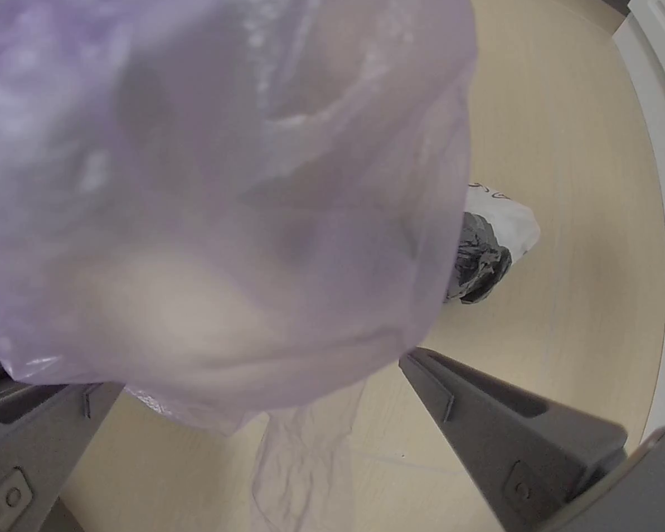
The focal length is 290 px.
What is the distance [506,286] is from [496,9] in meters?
0.461

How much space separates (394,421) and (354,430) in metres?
0.036

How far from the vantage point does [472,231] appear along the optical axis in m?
0.189

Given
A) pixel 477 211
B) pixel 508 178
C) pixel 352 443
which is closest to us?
pixel 477 211

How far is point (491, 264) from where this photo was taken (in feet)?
0.655

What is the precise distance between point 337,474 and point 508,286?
233 mm

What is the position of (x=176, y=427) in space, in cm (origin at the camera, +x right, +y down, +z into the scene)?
(-13.3, 15.6, 22.9)

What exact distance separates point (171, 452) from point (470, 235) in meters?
0.306

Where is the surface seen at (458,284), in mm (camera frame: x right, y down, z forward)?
(82, 13, 189)

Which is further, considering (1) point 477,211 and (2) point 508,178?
(2) point 508,178

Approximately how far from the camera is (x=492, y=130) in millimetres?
306

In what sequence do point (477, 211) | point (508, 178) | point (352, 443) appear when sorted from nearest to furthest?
point (477, 211) < point (352, 443) < point (508, 178)

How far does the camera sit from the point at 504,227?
0.201 meters

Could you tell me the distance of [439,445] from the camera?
0.253 m

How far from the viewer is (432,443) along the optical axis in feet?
0.828

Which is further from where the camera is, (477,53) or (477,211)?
(477,53)

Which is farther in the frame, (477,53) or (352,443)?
(477,53)

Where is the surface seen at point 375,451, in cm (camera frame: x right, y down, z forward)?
(4.4, 16.5, 24.7)

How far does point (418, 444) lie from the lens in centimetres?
25.1

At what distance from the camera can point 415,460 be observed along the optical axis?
0.817 ft

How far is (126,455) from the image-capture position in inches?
8.53

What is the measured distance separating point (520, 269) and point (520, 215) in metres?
0.100

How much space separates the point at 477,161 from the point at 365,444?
0.299m
